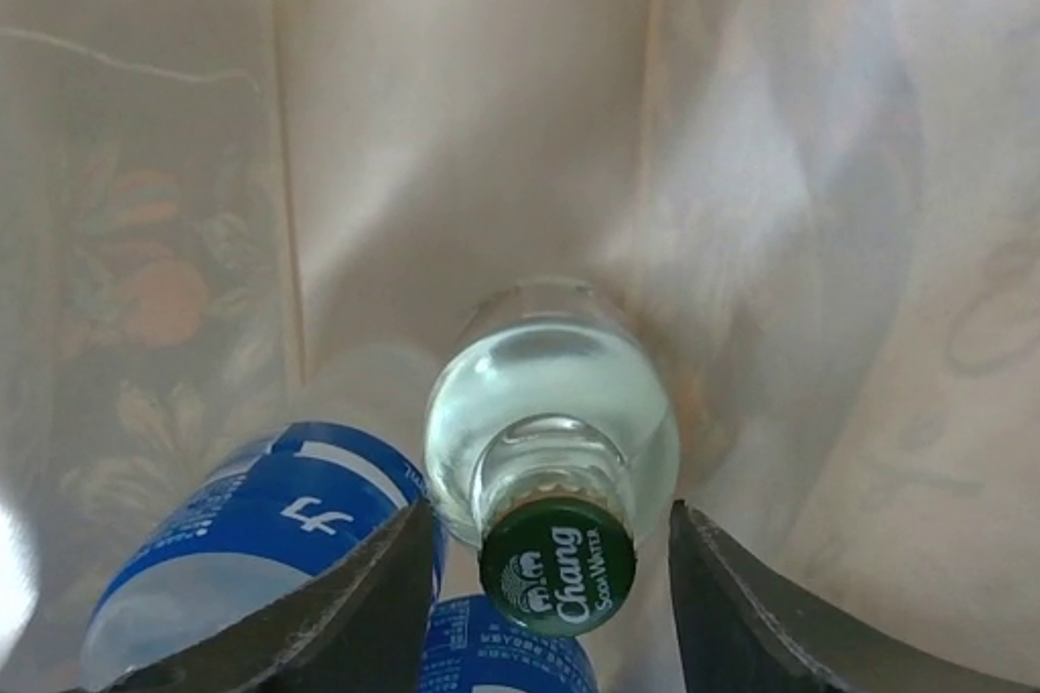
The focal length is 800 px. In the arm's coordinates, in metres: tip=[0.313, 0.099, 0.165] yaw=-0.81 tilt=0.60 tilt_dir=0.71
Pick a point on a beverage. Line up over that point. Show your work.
Beverage: at (551, 452)
Going straight down, the gripper lands at: (549, 525)
Offset right in the picture ≈ 0.000 m
Offset up in the picture ≈ 0.013 m
Picture right, in the arm's axes = (cos(yaw), sin(yaw)) = (cos(-0.81), sin(-0.81)) = (0.689, -0.724)
Picture up, in the arm's axes = (-sin(yaw), cos(yaw)) = (0.724, 0.689)
Move = offset right * picture right + offset up * picture up = 0.000 * (0.689, -0.724) + 0.013 * (0.724, 0.689) = (0.009, 0.009) m
Goal = tip + move = (0.313, 0.099) + (0.009, 0.009) = (0.322, 0.108) m
Length of the move = sqrt(0.009^2 + 0.009^2) = 0.013 m
Lined up before moving (within 0.02 m)? 0.013 < 0.02, so yes
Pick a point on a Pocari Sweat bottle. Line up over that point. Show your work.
Pocari Sweat bottle: at (303, 492)
Going straight down, the gripper lands at: (549, 525)
Offset right in the picture ≈ -0.050 m
Offset up in the picture ≈ 0.001 m
Picture right, in the arm's axes = (cos(yaw), sin(yaw)) = (cos(-0.81), sin(-0.81)) = (0.689, -0.724)
Picture up, in the arm's axes = (-sin(yaw), cos(yaw)) = (0.724, 0.689)
Move = offset right * picture right + offset up * picture up = -0.050 * (0.689, -0.724) + 0.001 * (0.724, 0.689) = (-0.034, 0.037) m
Goal = tip + move = (0.313, 0.099) + (-0.034, 0.037) = (0.279, 0.136) m
Length of the move = sqrt((-0.034)^2 + 0.037^2) = 0.050 m
Lined up before moving (within 0.02 m)? 0.050 >= 0.02, so no
